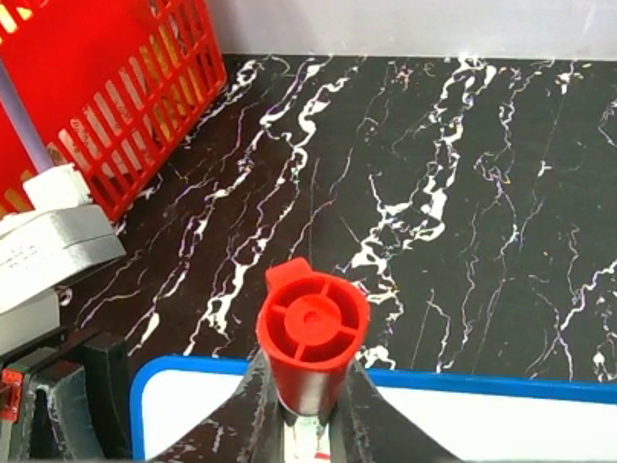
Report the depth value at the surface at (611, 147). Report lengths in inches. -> Approx. 17.6 inches
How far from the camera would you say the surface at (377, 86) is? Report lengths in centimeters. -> Approx. 57.6 centimeters
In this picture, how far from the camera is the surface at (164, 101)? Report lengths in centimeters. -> Approx. 56.5 centimeters
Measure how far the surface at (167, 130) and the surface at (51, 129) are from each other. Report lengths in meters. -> Approx. 0.135 meters
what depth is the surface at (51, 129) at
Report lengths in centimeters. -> Approx. 45.7 centimeters
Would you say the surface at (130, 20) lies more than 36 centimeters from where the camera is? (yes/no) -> Yes
